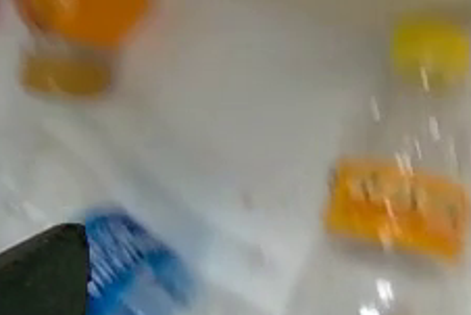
Which half of the frame is the worse place to drop a tool that must not touch the bottle at x=378, y=301, right or left? right
Which half of the frame is the better place to drop a tool that must not touch the bottle at x=378, y=301, right or left? left
